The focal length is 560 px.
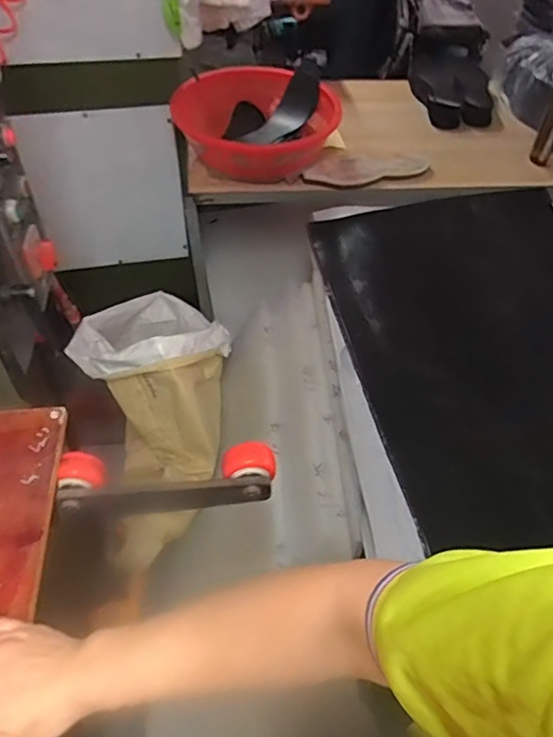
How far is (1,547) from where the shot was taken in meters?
0.52

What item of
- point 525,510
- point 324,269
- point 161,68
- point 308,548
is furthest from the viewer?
point 161,68

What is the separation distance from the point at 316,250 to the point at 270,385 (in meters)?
0.32

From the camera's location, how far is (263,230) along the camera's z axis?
1.67 m

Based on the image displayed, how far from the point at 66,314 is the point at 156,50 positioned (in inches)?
26.65

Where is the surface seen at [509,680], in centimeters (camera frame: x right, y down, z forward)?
(10.0, 13.4, 24.1)

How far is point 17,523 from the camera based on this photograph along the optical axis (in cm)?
53.6

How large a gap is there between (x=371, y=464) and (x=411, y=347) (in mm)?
265

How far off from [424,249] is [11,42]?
1022mm

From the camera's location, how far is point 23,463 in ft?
1.89

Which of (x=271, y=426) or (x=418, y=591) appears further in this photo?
(x=271, y=426)

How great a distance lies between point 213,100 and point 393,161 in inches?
19.64

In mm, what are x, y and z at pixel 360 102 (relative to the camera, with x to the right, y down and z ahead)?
(260, -826, 1731)

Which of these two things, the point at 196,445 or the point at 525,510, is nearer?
the point at 525,510

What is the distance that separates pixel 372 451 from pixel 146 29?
1.10m

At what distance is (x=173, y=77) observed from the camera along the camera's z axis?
1388 mm

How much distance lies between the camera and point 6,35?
1229mm

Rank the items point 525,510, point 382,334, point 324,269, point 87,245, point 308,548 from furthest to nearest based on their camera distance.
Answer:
point 87,245 → point 324,269 → point 382,334 → point 308,548 → point 525,510

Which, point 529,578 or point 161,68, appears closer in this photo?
point 529,578

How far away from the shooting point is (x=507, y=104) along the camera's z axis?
1718 mm

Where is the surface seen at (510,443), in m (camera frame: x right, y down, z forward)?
(0.363, 0.117, 0.868)

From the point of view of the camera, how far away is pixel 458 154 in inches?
62.01

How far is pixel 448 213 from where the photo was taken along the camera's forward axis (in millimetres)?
1229
